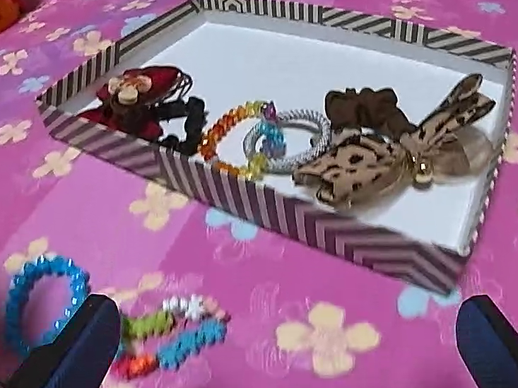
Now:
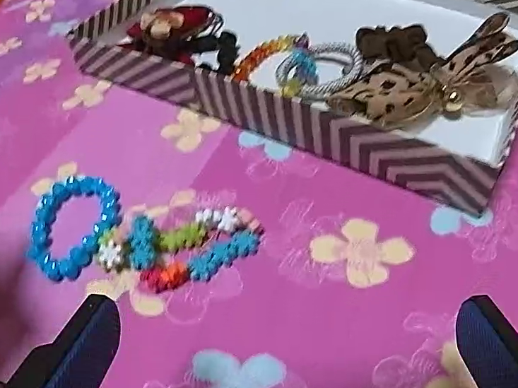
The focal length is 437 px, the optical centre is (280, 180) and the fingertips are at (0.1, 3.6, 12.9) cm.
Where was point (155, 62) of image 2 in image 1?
[120, 137]
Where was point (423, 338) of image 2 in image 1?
out of view
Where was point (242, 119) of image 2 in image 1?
[208, 198]
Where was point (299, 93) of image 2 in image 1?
[265, 168]
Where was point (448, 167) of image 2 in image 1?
[415, 253]
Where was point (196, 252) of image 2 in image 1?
[164, 340]
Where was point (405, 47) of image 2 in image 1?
[374, 112]
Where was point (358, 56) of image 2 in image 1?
[327, 125]
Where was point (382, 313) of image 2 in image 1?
out of view
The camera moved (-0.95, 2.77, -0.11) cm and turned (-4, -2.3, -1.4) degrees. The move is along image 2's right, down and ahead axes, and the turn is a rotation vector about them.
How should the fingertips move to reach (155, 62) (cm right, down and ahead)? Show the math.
Same point in image 1: (120, 137)
Lens distortion: too large to triangulate
Estimated depth ≈ 26.4 cm
Right of the camera ≈ -8.0 cm
Down from the camera ≈ -7.5 cm
Offset = (right, down, depth) - fingertips = (-8.0, -7.5, 26.4) - (0.1, 3.6, 12.9) = (-8.1, -11.1, 13.5) cm
Between the fingers? no
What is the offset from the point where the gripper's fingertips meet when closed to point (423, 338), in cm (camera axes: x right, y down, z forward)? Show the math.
Same point in image 1: out of view, so can't triangulate
Estimated depth ≈ 16.8 cm
Right of the camera ≈ 6.0 cm
Down from the camera ≈ 6.6 cm
Offset = (right, down, depth) - fingertips = (6.0, 6.6, 16.8) - (0.1, 3.6, 12.9) = (5.9, 3.0, 3.9) cm
Between the fingers? no
